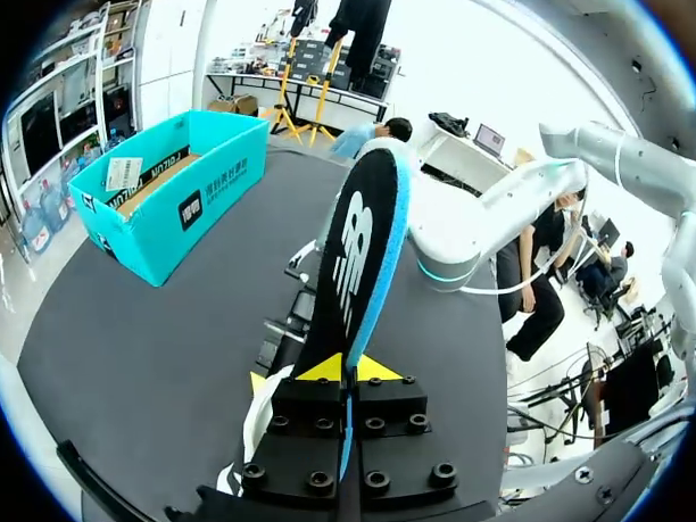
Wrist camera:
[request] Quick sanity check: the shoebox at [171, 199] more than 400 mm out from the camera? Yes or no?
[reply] no
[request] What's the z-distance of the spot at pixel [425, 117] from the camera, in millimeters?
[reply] Depth: 2337 mm.
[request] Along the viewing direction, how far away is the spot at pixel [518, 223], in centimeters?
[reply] About 32.3 cm.
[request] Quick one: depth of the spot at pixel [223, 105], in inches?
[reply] Around 87.8 in.
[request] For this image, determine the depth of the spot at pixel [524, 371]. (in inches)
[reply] Close to 51.1 in.
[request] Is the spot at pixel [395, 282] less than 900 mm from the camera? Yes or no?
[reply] yes
